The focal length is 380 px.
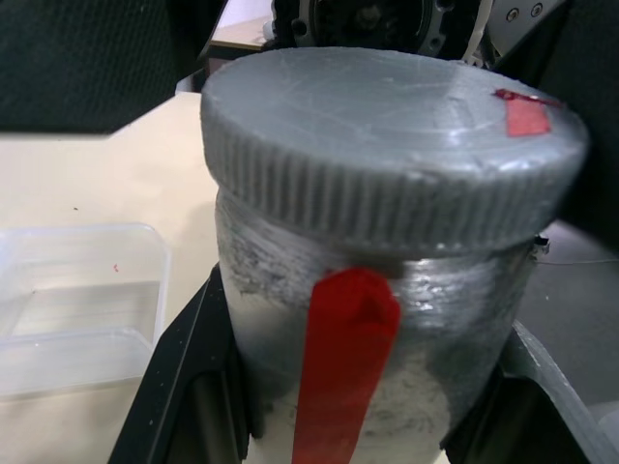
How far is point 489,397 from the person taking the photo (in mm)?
62

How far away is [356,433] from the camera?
6.0cm

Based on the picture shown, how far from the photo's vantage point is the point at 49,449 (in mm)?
182

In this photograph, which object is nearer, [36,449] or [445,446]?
[445,446]

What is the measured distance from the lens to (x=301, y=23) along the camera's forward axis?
112 millimetres

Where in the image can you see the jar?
(387,349)

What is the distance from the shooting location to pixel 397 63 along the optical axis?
0.223ft

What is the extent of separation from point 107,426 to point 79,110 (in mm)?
189

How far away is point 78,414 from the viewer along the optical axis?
0.643ft

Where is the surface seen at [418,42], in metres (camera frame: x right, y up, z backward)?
(0.033, 0.058, -0.115)

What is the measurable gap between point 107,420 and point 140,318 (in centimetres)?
6.9

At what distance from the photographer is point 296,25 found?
11.2 cm

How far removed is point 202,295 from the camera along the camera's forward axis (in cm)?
7.3

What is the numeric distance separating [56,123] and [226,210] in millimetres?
30

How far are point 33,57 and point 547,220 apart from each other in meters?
0.075

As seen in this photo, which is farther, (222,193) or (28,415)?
(28,415)

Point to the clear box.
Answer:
[88,231]

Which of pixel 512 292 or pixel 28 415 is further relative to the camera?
pixel 28 415

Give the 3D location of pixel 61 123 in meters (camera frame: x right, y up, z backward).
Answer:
(-0.039, 0.017, -0.059)
